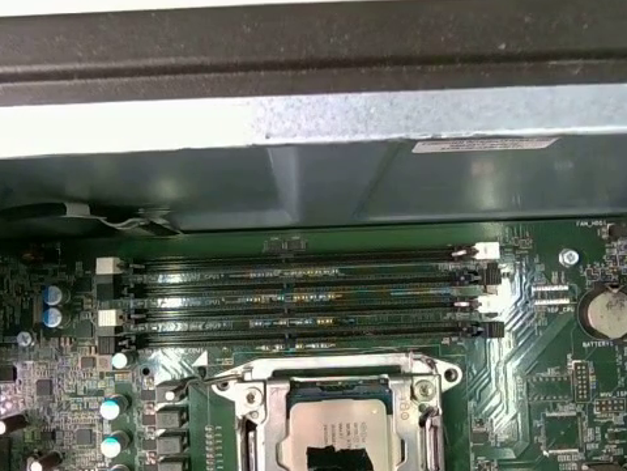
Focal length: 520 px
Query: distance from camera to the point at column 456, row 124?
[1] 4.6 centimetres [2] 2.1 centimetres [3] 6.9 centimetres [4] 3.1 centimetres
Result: [3]
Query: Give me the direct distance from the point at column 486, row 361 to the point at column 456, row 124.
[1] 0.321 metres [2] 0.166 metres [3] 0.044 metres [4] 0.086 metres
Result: [2]
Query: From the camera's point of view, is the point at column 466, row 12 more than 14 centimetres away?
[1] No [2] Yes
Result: [1]
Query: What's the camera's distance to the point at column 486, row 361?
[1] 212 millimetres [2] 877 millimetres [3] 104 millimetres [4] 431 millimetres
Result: [1]
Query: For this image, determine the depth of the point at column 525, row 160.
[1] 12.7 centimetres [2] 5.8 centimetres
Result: [1]
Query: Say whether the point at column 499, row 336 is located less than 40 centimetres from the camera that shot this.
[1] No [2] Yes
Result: [2]
